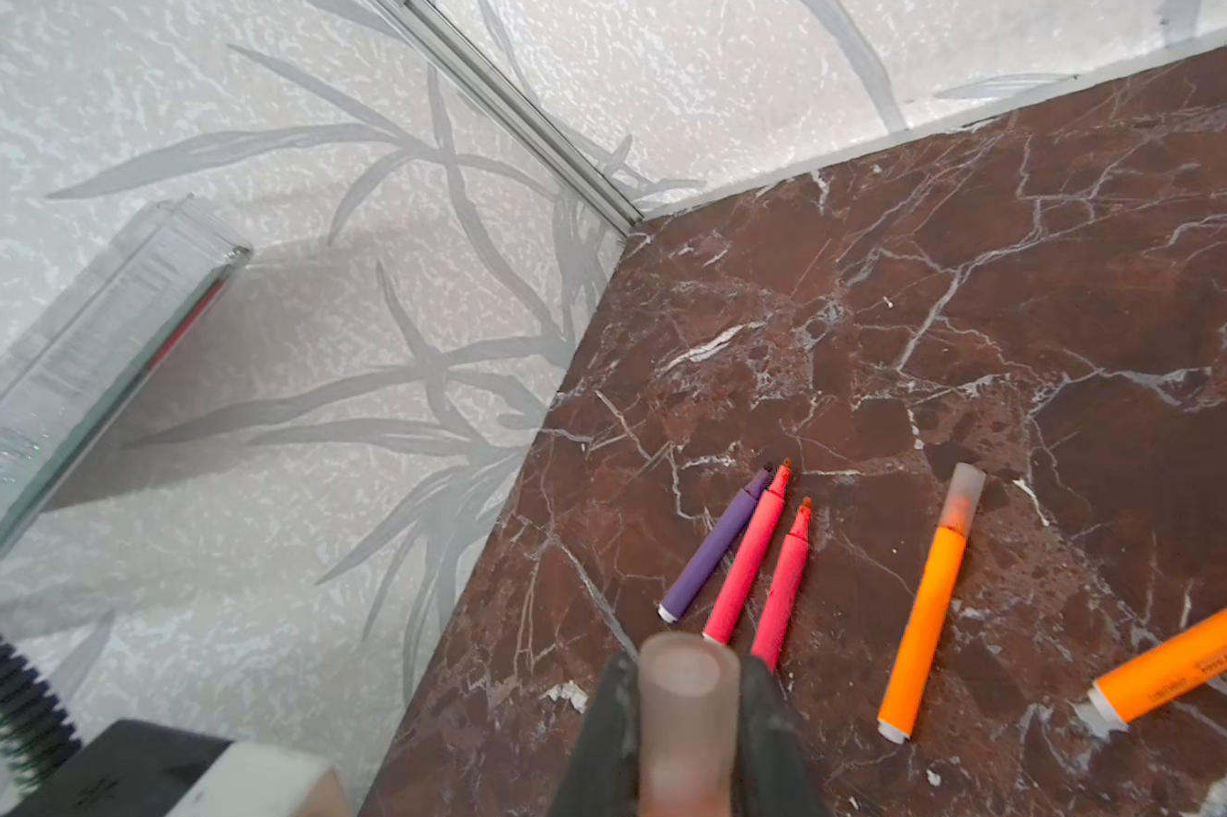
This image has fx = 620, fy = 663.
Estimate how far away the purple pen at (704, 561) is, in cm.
40.1
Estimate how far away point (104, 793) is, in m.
0.10
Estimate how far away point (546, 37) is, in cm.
65.2
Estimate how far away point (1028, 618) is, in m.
0.29
